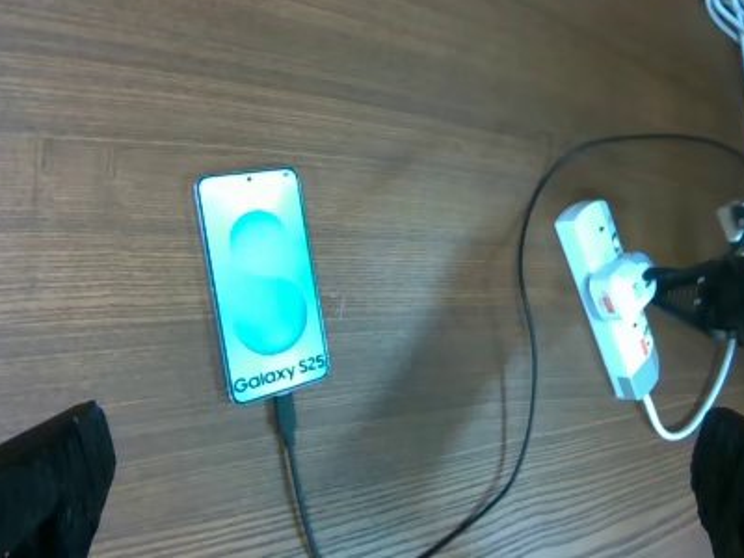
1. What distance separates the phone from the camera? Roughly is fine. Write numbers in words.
three hundred eighty-six millimetres
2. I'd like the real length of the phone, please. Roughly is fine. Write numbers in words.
one hundred forty-three millimetres
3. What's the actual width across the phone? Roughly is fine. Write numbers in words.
sixty-eight millimetres
